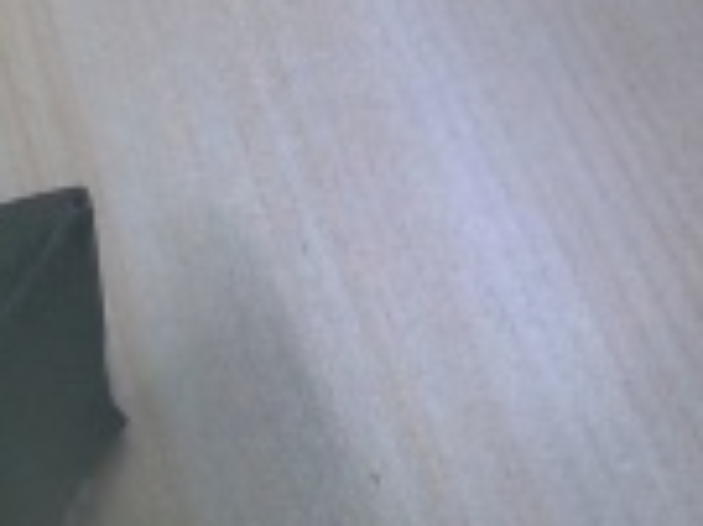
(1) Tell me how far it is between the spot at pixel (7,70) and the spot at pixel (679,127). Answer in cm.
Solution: 7.1 centimeters
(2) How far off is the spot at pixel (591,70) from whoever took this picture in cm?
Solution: 11.6 centimeters
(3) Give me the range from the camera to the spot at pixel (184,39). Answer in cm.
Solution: 12.2 centimeters
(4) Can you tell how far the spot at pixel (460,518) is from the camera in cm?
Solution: 9.8 centimeters
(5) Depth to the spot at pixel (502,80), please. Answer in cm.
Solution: 11.6 centimeters
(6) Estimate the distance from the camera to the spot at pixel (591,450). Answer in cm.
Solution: 9.9 centimeters
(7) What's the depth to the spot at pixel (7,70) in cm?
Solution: 12.2 centimeters
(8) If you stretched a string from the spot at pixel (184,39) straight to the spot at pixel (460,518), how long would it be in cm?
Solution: 5.9 centimeters
